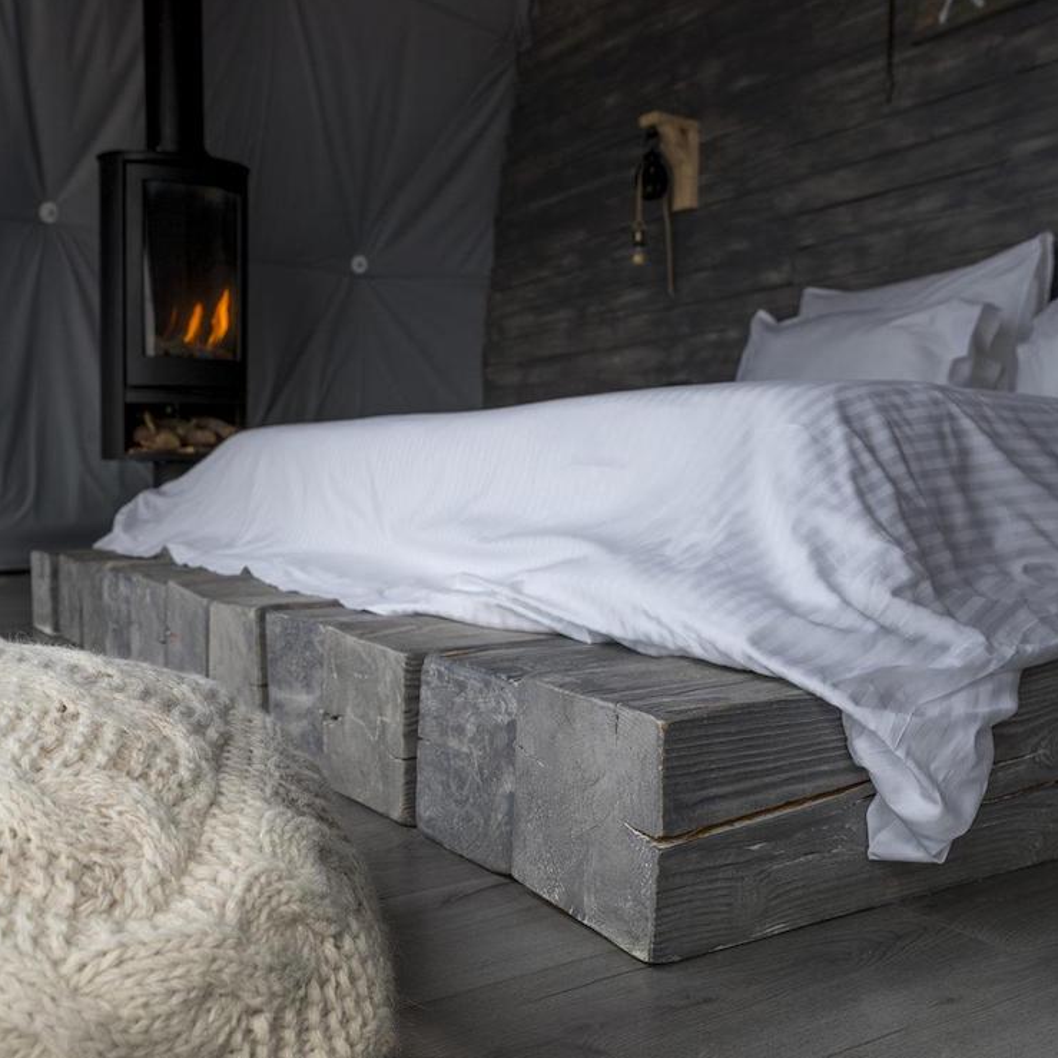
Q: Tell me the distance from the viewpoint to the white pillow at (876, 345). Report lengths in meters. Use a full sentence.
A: The estimated depth of the white pillow at (876, 345) from the camera is 2.6 m.
